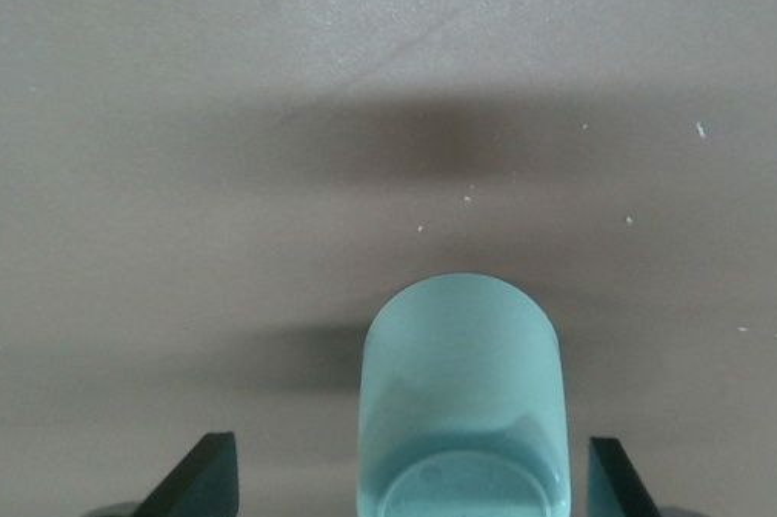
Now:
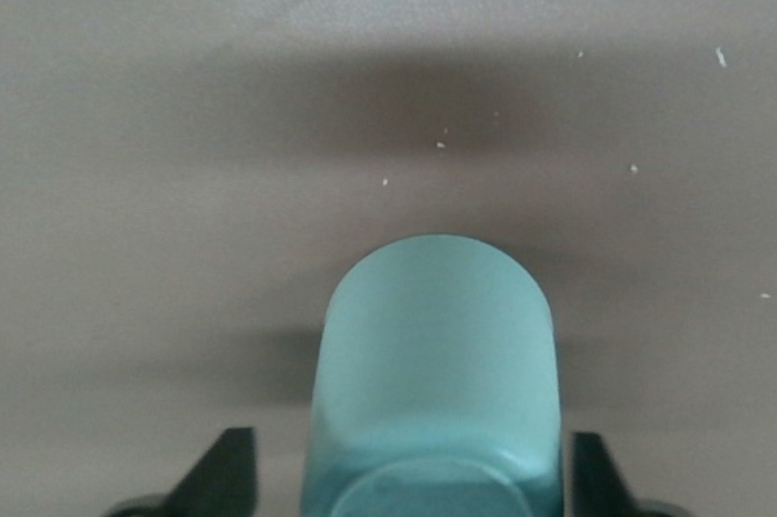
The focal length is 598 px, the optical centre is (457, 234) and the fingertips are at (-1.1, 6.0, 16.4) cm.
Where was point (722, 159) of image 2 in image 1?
[710, 199]
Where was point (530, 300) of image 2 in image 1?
[542, 332]
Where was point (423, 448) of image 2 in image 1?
[455, 447]
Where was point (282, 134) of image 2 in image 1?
[325, 171]
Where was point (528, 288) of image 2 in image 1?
[540, 322]
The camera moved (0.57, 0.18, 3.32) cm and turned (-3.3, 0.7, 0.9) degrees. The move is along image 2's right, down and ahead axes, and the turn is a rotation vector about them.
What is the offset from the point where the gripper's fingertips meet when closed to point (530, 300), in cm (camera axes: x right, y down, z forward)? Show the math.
In image 1: (542, 332)
Lens distortion: small
With the camera's turn undone = (542, 332) rotated by (3.3, -0.7, -0.9) degrees = (535, 296)
Disparity in x = 535 − 530 = 5 px, too small to triangulate
Depth by eye ≈ 18.2 cm
Right of the camera = (x − centre x) × depth ÷ focal length = (530 − 457) × 18.2 ÷ 598 = 2.2 cm
Down from the camera = (y − centre y) × depth ÷ focal length = (300 − 234) × 18.2 ÷ 598 = 2.0 cm
From the fingertips = (right, down, depth) − fingertips = (2.2, 2.0, 18.2) − (-1.1, 6.0, 16.4) = (3.3, -4.0, 1.8) cm
If I closed now, would that point be between the fingertips? no
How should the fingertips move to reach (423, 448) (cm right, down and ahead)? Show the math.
In image 1: (455, 447)
Lens distortion: small
With the camera's turn undone = (455, 447) rotated by (3.3, -0.7, -0.9) degrees = (451, 409)
Disparity in y = 409 − 448 = -39 px
Pixels from centre = 409 − 234 = 175 px
Depth = (focal length × move down − pixels from centre × move ahead) ÷ disparity = (598 × 0.18 − 175 × 3.32) ÷ (-39) = (107.64 − 581) ÷ (-39) = -473.36 ÷ (-39) = 12.1 cm
Right of the camera = (x − centre x) × depth ÷ focal length = (423 − 457) × 12.1 ÷ 598 = -0.7 cm
Down from the camera = (y − centre y) × depth ÷ focal length = (448 − 234) × 12.1 ÷ 598 = 4.3 cm
From the fingertips = (right, down, depth) − fingertips = (-0.7, 4.3, 12.1) − (-1.1, 6.0, 16.4) = (0.4, -1.7, -4.3) cm
If I closed now, would that point be between the fingertips? no
